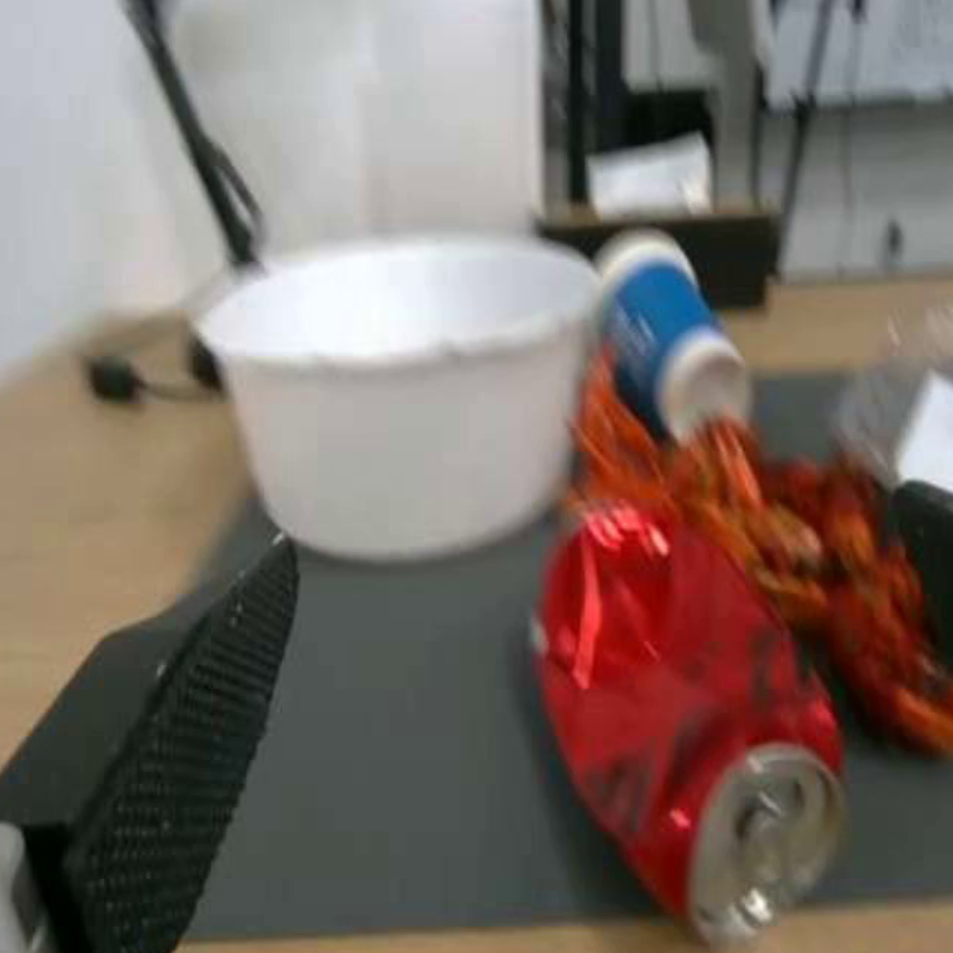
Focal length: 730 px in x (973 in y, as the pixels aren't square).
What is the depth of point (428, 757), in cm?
27.1
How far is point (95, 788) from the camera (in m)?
0.070
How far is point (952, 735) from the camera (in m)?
0.247
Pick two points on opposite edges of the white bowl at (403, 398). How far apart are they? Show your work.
True size ≈ 17.6 cm
Edge pixels: (236, 410), (577, 386)
Apparent size = sqrt((577 - 236)^2 + (410 - 386)^2) = 342 px
